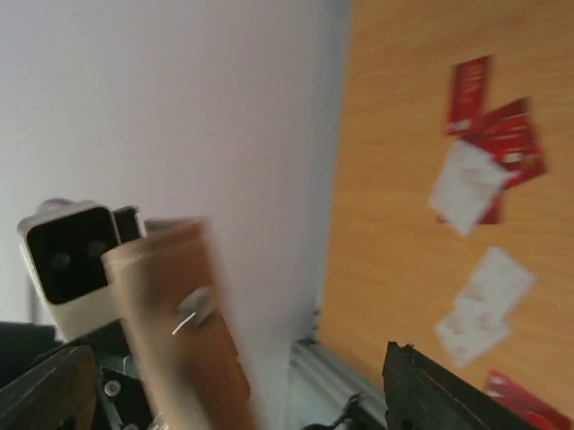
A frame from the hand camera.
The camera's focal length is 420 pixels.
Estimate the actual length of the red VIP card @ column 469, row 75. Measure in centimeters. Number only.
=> 8.2
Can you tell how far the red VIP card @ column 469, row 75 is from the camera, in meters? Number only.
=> 0.472
